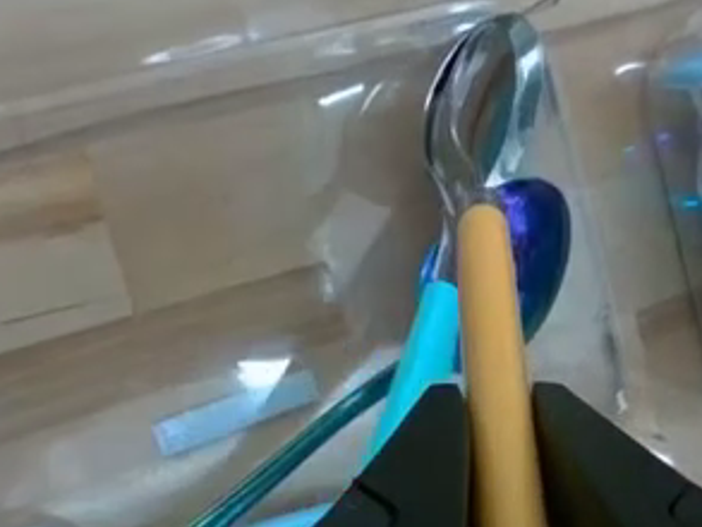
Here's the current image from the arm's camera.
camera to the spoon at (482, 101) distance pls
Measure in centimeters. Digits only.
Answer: 21.1
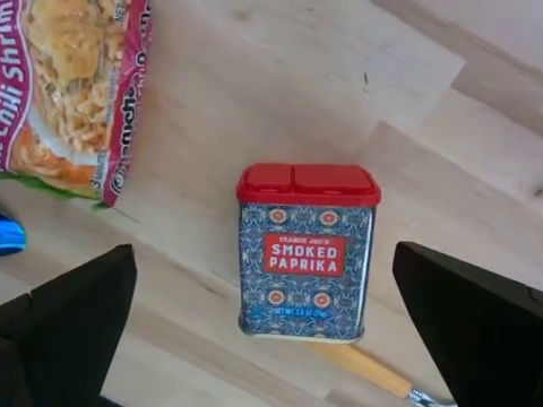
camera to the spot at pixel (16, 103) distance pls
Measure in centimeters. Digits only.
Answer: 16.0
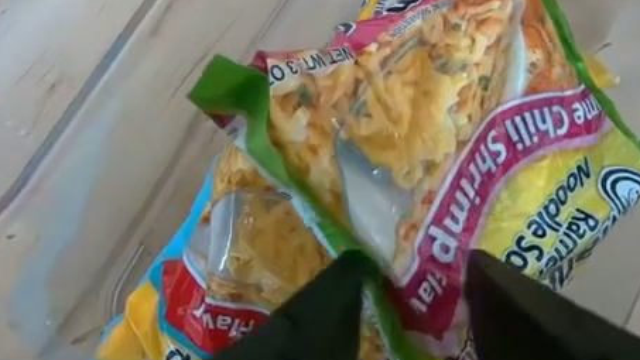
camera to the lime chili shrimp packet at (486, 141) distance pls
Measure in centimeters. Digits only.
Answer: 11.2
